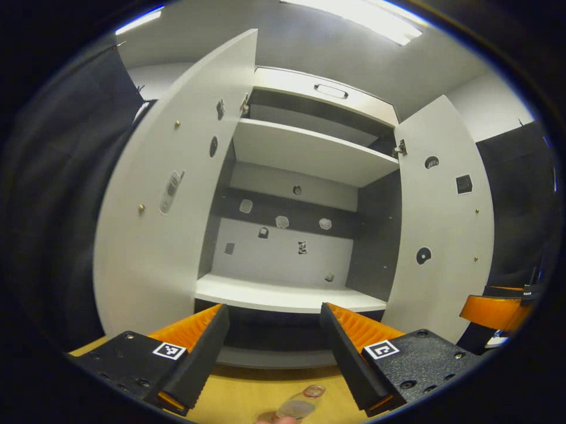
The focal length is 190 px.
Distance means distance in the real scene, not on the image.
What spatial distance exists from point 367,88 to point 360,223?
3.569 ft

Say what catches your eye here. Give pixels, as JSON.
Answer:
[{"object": "bottle", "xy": [303, 403]}]

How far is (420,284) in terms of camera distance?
321 mm

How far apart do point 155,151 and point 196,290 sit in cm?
34.3

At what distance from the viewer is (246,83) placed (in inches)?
13.80

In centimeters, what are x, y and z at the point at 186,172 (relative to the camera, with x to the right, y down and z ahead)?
(-12.3, -5.8, 21.3)

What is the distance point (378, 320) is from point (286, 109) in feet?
2.571

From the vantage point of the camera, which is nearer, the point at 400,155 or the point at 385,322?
the point at 385,322

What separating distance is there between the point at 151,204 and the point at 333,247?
66.3 centimetres

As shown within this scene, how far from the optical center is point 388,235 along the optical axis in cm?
50.9

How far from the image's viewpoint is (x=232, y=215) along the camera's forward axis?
0.662 meters

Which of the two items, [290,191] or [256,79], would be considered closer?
[256,79]

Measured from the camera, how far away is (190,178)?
0.763 ft

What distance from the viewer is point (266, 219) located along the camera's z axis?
679 millimetres

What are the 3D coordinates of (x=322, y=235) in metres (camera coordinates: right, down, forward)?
(0.152, 0.100, 0.703)

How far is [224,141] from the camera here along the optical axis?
0.346 metres

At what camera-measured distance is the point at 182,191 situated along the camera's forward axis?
21.7cm
